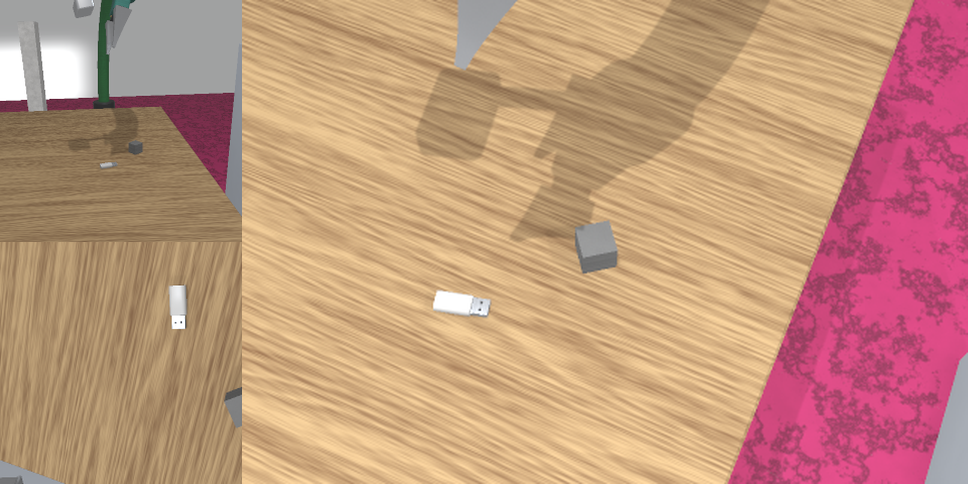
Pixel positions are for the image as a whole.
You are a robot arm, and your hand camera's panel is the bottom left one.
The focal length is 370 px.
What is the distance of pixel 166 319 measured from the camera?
327 millimetres

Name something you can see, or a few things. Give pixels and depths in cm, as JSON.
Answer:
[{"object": "USB stick", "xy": [177, 306], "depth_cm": 31.3}]

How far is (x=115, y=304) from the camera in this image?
0.341 meters

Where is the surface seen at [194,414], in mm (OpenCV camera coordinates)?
(68, 47, 337)

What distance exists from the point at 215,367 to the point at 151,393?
0.216ft

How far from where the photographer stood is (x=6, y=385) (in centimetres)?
40.2

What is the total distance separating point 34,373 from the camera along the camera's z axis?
0.387 meters

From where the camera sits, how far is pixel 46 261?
0.356m

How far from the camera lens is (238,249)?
0.294m

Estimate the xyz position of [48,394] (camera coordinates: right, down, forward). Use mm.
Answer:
(-73, 31, 386)

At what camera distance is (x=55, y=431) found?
1.290 ft

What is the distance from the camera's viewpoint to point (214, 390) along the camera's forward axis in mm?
326
